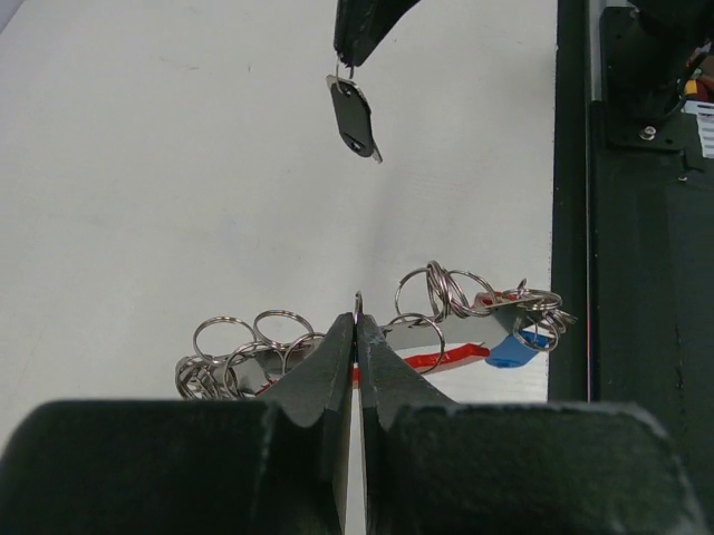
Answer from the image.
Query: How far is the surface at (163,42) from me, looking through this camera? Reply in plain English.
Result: The surface at (163,42) lies at roughly 53.8 cm from the camera.
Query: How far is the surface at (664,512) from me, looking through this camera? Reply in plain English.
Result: The surface at (664,512) lies at roughly 2.9 cm from the camera.
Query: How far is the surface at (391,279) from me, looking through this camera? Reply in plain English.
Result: The surface at (391,279) lies at roughly 39.1 cm from the camera.
